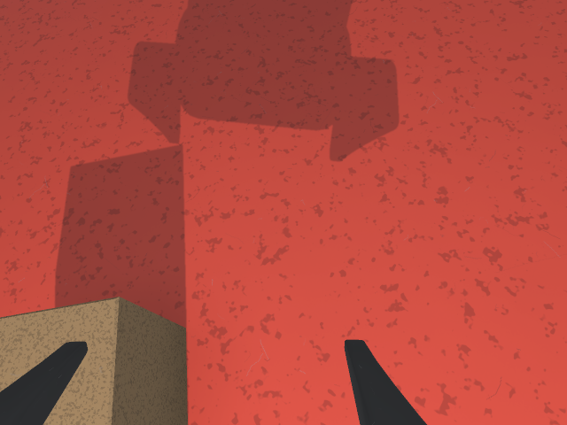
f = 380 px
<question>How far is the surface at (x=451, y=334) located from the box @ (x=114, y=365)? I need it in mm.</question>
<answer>137mm</answer>
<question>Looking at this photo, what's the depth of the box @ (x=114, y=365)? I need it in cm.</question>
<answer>12.0cm</answer>
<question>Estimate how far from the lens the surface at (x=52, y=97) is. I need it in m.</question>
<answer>0.272m</answer>
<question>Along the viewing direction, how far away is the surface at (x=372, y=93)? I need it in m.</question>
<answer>0.235m</answer>
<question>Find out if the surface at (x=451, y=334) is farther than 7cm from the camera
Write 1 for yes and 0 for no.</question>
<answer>1</answer>
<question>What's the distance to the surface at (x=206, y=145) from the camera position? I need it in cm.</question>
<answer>23.5cm</answer>
